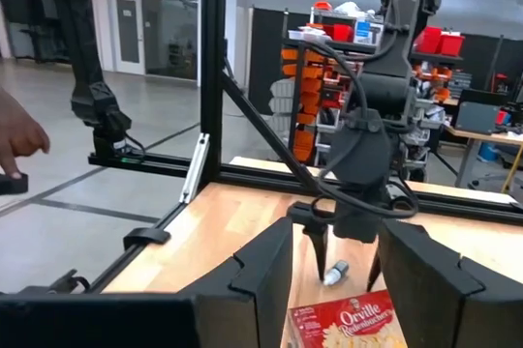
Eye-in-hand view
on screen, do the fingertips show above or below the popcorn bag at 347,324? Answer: above
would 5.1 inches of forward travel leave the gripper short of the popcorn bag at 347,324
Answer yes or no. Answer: yes
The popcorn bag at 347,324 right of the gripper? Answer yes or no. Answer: yes
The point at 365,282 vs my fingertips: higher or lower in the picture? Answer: lower
